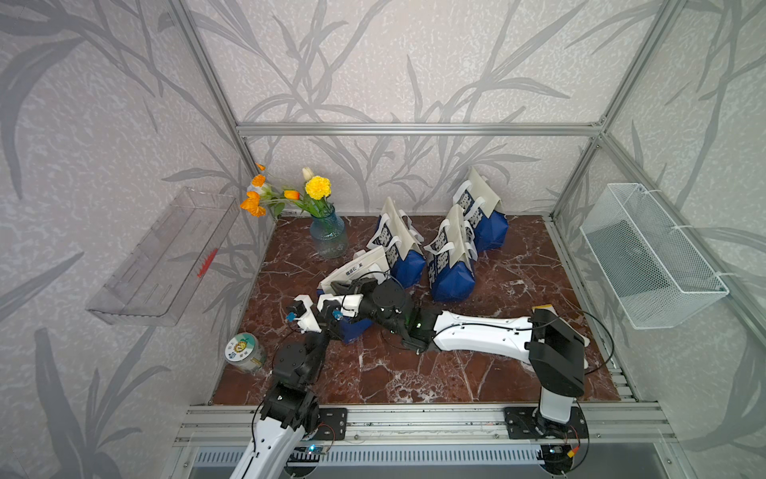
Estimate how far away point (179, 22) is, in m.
0.723
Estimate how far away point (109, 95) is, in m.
0.571
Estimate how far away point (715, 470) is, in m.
0.644
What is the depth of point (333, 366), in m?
0.849
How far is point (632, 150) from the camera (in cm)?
86.5
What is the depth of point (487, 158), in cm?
107.1
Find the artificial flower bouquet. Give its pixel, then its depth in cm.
(260, 194), 93.2 cm
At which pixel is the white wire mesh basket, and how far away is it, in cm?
(668, 288), 60.9 cm
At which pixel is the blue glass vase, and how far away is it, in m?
(328, 236), 1.010 m
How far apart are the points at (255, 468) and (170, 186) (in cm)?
65.2
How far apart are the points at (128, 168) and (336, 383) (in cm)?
70.2
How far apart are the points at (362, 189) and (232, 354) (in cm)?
71.0
